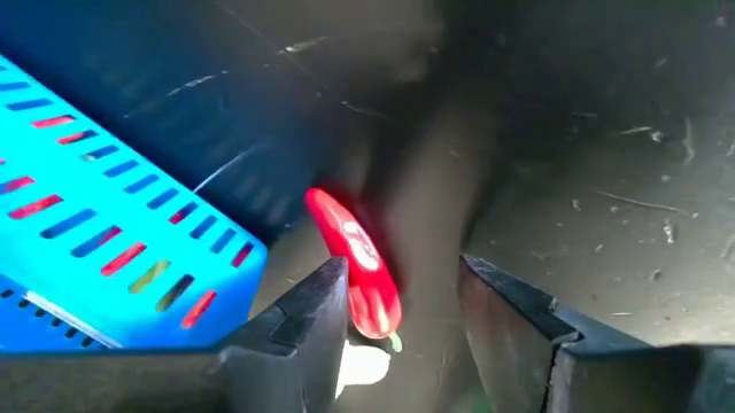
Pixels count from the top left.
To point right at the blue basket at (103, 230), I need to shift 8.3 centimeters left and 1.5 centimeters up.
